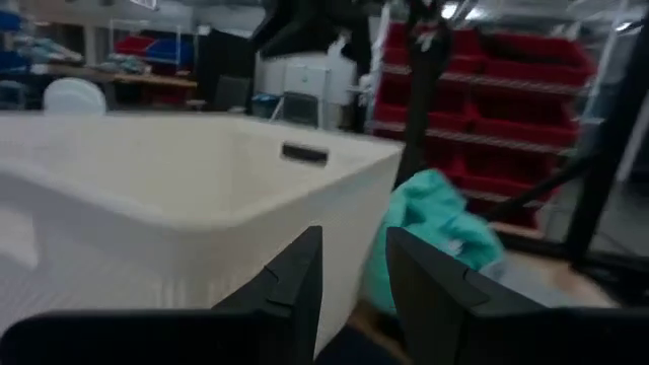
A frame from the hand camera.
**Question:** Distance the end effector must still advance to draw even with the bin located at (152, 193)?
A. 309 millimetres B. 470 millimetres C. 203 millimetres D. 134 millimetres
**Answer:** A.

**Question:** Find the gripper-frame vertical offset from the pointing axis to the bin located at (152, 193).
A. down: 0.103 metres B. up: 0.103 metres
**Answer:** A.

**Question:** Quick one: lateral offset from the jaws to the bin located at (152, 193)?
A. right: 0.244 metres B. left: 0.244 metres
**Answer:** B.

